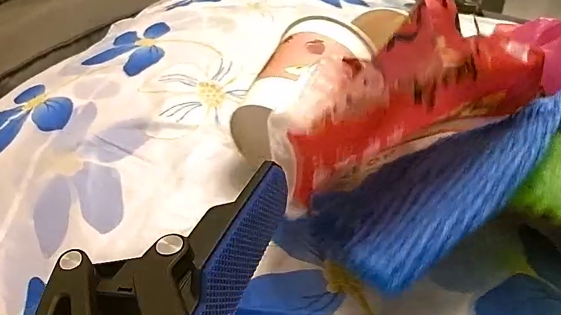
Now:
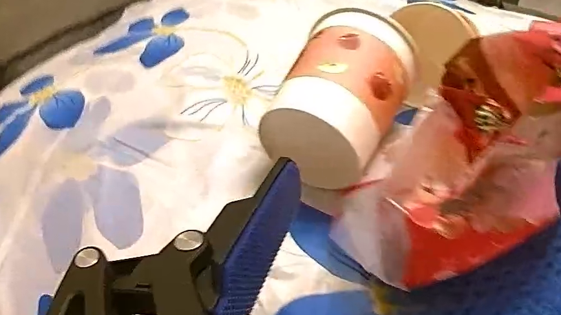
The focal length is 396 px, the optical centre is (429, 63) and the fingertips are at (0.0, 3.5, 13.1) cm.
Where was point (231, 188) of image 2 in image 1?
[203, 181]
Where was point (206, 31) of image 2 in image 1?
[185, 42]
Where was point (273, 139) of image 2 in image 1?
[244, 136]
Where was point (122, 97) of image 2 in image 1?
[107, 102]
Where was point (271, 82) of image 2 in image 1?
[242, 86]
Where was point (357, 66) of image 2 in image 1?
[320, 68]
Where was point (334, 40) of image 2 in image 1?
[301, 45]
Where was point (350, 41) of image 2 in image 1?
[316, 46]
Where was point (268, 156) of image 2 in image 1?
[240, 153]
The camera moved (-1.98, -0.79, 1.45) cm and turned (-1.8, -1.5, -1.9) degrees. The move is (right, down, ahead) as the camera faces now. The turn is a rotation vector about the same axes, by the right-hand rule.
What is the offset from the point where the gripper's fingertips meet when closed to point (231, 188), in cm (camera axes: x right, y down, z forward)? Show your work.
Match in image 1: (203, 181)
Lens distortion: large, but it has little effect on this depth
Without the rotation = (203, 181) rotated by (1.8, 1.5, 1.9) degrees = (215, 159)
Disparity in y = 159 - 188 = -29 px
Pixels from centre = 159 - 63 = 96 px
Depth = (focal length * move down - pixels from centre * move ahead) / disparity = (396 * (-0.79) - 96 * 1.45) / (-29) = (-312.84 - 139.2) / (-29) = -452.04 / (-29) = 15.6 cm
Right of the camera ~ -9.0 cm
Down from the camera ~ 5.7 cm
Offset = (right, down, depth) - fingertips = (-9.0, 5.7, 15.6) - (0.0, 3.5, 13.1) = (-9.0, 2.2, 2.5) cm
Between the fingers? no
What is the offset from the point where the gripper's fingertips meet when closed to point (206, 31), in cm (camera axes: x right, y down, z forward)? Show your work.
Match in image 1: (185, 42)
Lens distortion: too large to triangulate
Estimated depth ~ 26.5 cm
Right of the camera ~ -16.9 cm
Down from the camera ~ -2.4 cm
Offset = (right, down, depth) - fingertips = (-16.9, -2.4, 26.5) - (0.0, 3.5, 13.1) = (-16.9, -5.9, 13.4) cm
Between the fingers? no
